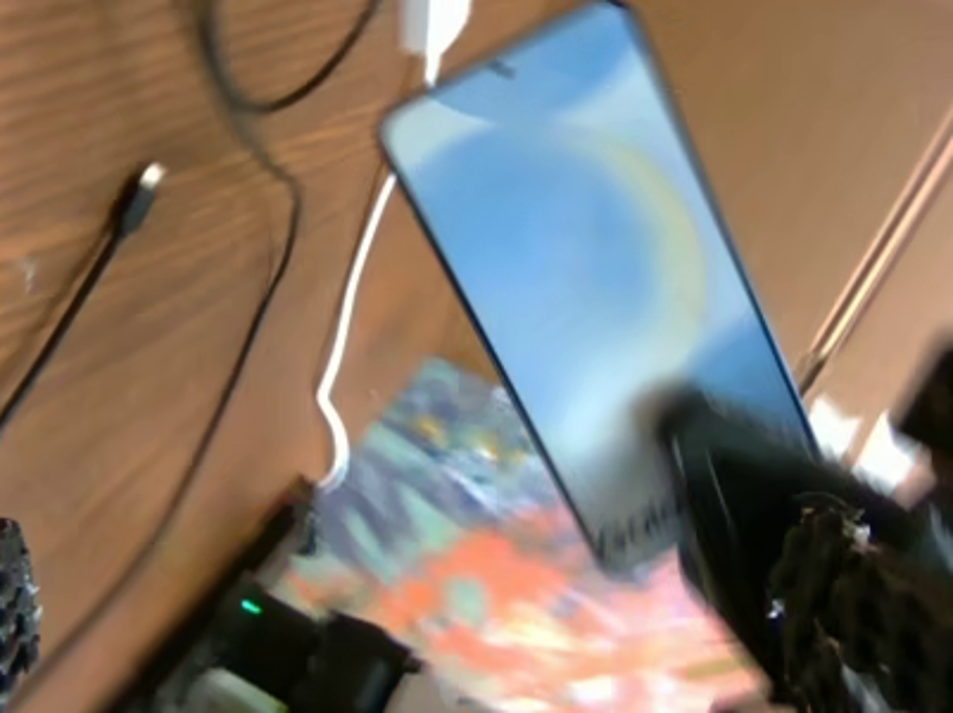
The left/right displacement of the phone at pixel (538, 153) relative to the tool tip is four centimetres right.
The fingertips would come level with the phone at pixel (538, 153) after a forward move of thirteen centimetres.
